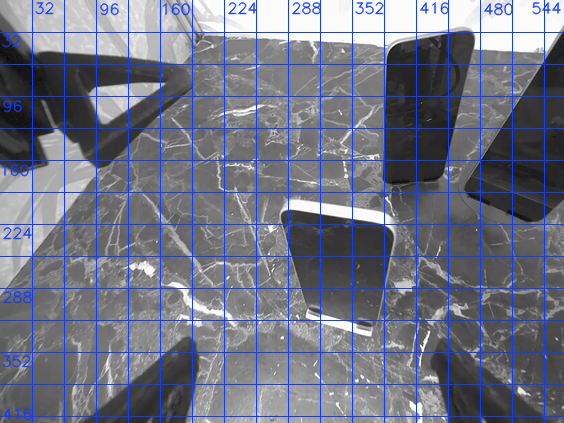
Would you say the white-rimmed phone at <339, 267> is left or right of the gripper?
right
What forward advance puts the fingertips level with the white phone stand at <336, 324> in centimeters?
approximately 11 centimeters
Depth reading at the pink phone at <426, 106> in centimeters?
approximately 23 centimeters
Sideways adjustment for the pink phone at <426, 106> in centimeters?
right by 11 centimeters
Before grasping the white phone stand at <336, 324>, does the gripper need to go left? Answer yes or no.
no
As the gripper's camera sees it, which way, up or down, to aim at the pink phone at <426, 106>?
up
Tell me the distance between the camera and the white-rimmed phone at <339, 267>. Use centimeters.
approximately 17 centimeters
